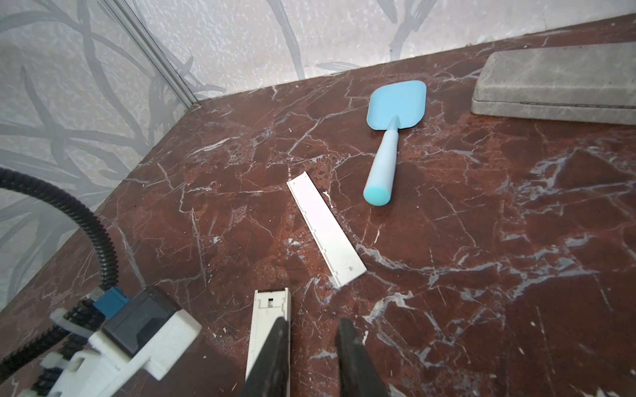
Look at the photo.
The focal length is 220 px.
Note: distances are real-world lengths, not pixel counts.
Distance, the spot at pixel (128, 34) to the spot at pixel (346, 227)? 28 inches
In terms of depth, which comes first from the camera: the spot at pixel (192, 229) or the spot at pixel (320, 315)? the spot at pixel (320, 315)
Measured from the camera, is the spot at pixel (556, 370) farther than the spot at pixel (128, 34)? no
Can you measure the spot at pixel (466, 125) to the spot at pixel (192, 229)? 15 inches
